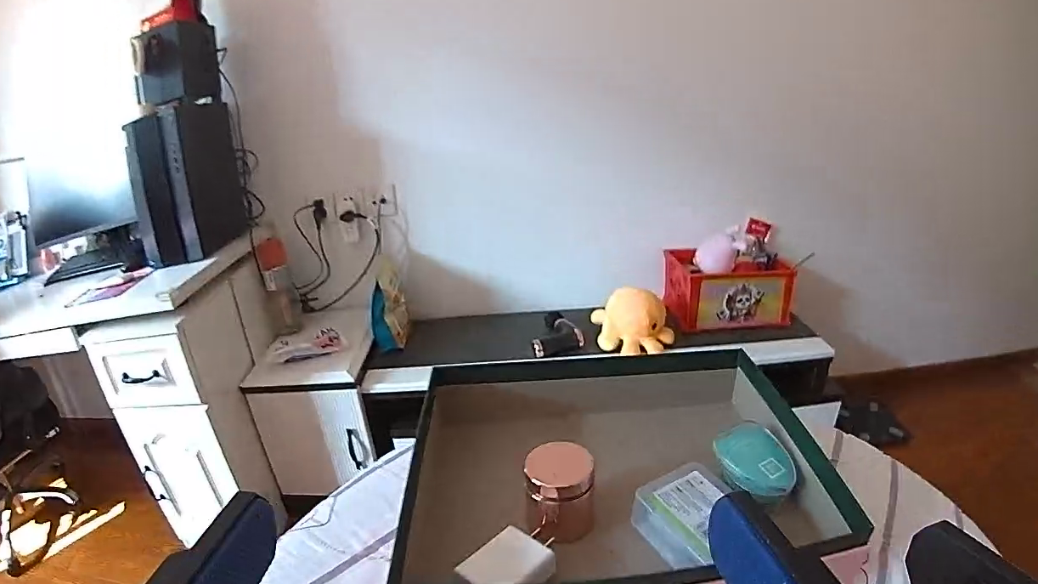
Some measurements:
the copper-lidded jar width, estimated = 4.1 cm
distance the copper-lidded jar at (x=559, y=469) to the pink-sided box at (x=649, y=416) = 16.5 cm
